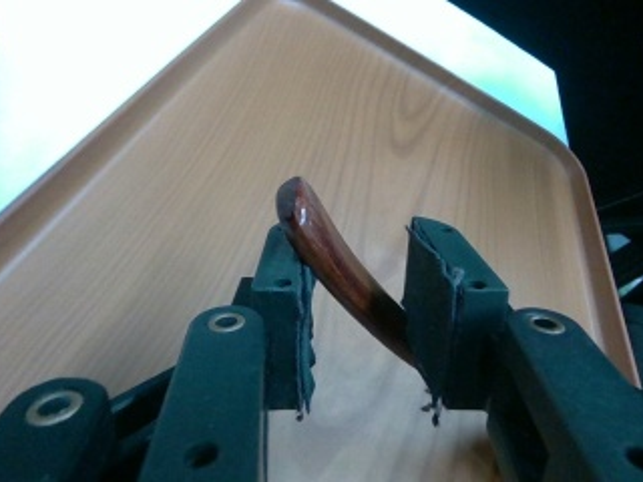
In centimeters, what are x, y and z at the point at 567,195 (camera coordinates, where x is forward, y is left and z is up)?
(31.2, -17.6, 3.2)

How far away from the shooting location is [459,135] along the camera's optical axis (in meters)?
0.29

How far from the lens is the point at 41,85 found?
0.18 metres

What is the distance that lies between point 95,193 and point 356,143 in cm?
13.7

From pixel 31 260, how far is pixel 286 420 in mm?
95

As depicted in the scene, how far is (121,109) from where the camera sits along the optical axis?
0.17m

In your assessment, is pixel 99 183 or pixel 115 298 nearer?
pixel 115 298

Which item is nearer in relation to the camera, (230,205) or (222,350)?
(222,350)

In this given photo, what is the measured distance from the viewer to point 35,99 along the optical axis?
17.4 cm

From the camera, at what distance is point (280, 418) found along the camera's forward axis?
139 millimetres

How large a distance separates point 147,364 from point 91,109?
114mm

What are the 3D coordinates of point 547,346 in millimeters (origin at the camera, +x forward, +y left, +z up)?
(65, -34, -16)

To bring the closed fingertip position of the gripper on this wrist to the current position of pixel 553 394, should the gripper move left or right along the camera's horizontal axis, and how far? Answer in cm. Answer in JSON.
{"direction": "right", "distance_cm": 2.1}

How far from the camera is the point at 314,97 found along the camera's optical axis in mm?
251

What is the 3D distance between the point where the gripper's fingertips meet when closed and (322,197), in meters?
0.10

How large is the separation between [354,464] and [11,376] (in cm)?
10.4

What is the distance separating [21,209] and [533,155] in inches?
12.60

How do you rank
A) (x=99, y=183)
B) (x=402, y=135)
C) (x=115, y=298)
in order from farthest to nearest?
1. (x=402, y=135)
2. (x=99, y=183)
3. (x=115, y=298)

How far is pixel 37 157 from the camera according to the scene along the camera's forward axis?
0.16 metres

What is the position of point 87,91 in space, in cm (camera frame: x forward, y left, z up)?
(18.7, 10.1, 6.5)

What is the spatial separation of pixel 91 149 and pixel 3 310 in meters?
0.07

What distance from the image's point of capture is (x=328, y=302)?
0.17m

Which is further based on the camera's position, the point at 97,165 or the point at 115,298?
the point at 97,165

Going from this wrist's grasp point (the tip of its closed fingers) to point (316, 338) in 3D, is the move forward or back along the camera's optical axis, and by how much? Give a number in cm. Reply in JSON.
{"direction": "forward", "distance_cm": 4.8}

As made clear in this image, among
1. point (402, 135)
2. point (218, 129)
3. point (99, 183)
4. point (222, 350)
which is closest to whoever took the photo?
point (222, 350)

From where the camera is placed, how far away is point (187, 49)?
0.21 meters

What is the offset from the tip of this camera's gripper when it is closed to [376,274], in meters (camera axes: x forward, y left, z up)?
(0.079, -0.015, -0.007)
